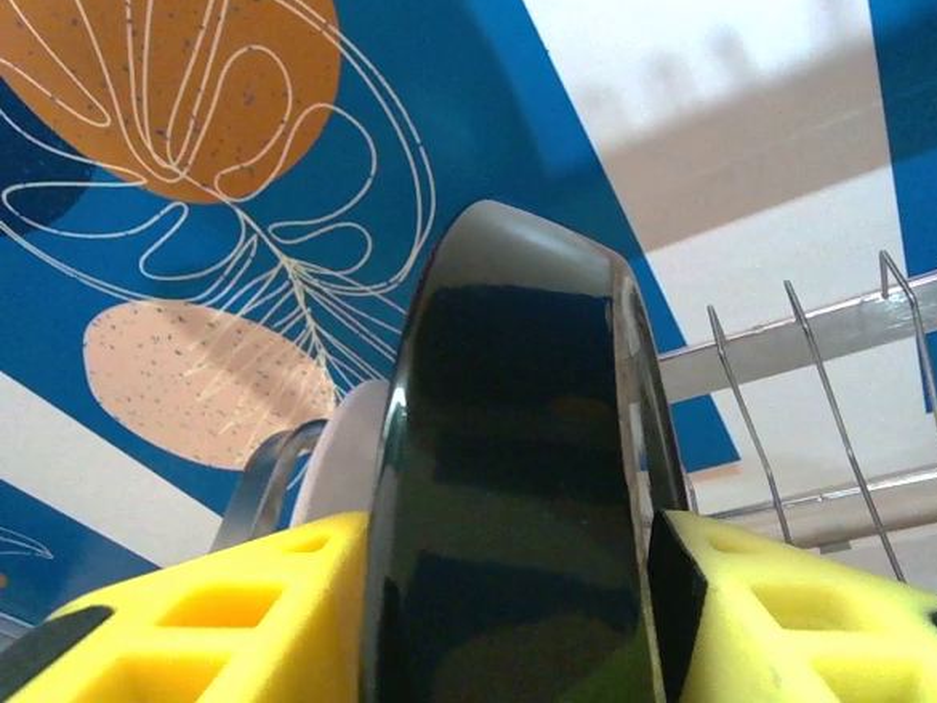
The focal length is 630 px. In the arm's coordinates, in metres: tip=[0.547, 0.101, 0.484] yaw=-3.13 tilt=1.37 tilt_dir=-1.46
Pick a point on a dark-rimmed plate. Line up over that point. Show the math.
Dark-rimmed plate: pixel (513, 417)
Spot straight below the gripper: (518, 543)
Error right in the image ≈ 0.012 m
Error up in the image ≈ 0.002 m
Image right, in the arm's axes = (cos(yaw), sin(yaw)) = (cos(-3.13), sin(-3.13)) = (-1.000, -0.012)
Image up, in the arm's axes = (-sin(yaw), cos(yaw)) = (0.012, -1.000)
Move = error right × image right + error up × image up = 0.012 × (-1.000, -0.012) + 0.002 × (0.012, -1.000) = (-0.012, -0.002) m
Target = tip + move = (0.547, 0.101) + (-0.012, -0.002) = (0.535, 0.099) m
Length of the move = √((-0.012)² + (-0.002)²) = 0.012 m
Lined up before the move (within 0.02 m)? 0.012 < 0.02, so yes
